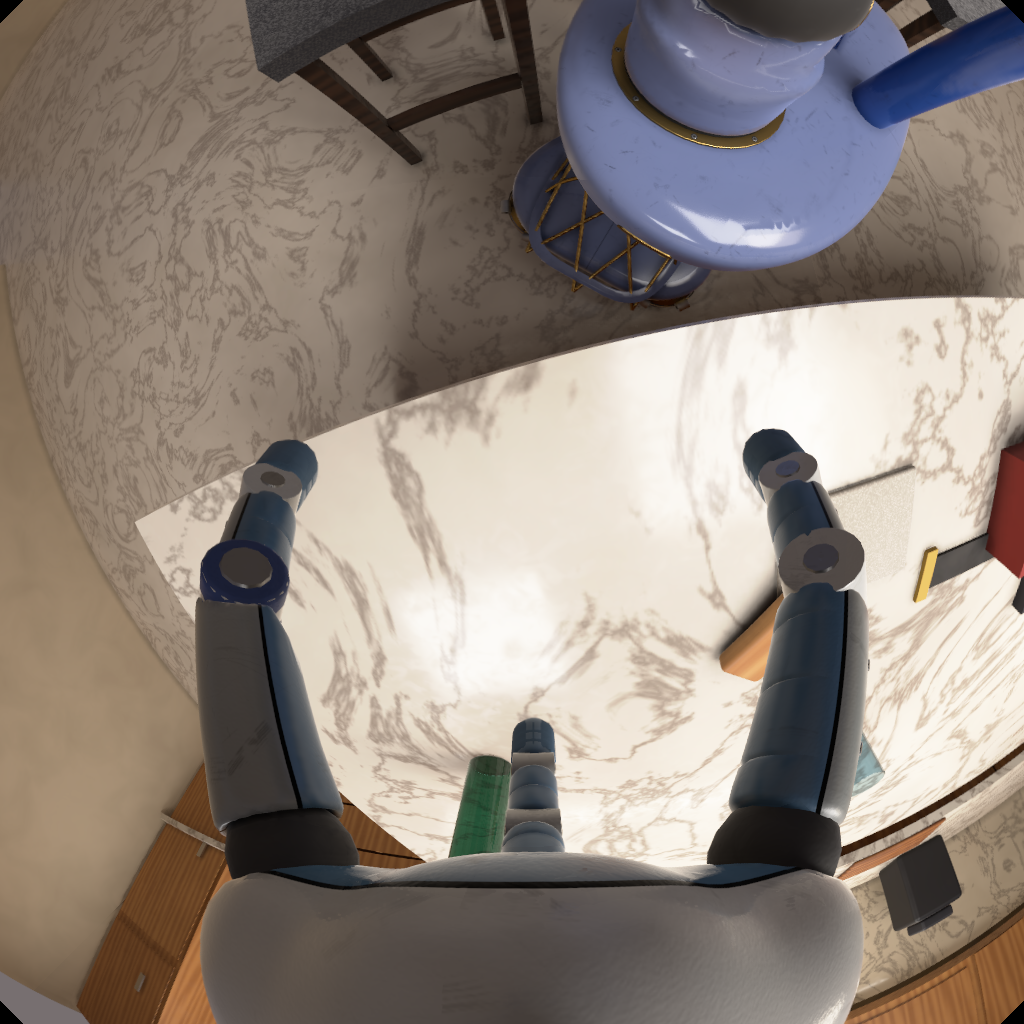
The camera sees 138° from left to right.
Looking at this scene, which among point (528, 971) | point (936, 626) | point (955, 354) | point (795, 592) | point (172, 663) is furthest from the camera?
point (172, 663)

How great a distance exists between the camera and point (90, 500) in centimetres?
165.3

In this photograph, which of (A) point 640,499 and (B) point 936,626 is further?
(B) point 936,626

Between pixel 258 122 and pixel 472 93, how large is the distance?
89.2cm

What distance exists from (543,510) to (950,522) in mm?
493

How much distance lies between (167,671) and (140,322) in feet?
7.87

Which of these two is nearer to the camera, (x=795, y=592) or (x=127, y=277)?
(x=795, y=592)

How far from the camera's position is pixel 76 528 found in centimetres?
174.2

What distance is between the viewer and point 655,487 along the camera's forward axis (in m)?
0.34

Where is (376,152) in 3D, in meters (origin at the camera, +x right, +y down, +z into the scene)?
(-0.402, -1.066, 0.903)

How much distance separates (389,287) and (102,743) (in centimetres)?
310.5

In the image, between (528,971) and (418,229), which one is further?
(418,229)

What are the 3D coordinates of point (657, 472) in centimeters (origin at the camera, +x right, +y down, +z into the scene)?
(12.0, -3.3, 33.8)

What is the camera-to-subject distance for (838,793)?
0.03m

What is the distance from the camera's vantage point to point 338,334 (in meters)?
1.17

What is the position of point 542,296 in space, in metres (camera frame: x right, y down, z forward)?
(0.084, -0.596, 1.075)

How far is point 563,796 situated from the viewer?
0.59 metres

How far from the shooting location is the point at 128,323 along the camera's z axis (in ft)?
3.88

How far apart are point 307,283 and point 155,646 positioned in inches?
106.31

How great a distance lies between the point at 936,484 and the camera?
0.977ft

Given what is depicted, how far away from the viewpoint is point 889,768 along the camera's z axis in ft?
1.78

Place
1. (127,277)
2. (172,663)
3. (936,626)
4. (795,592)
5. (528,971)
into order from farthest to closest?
(172,663)
(127,277)
(936,626)
(795,592)
(528,971)

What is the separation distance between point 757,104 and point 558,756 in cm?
73.3
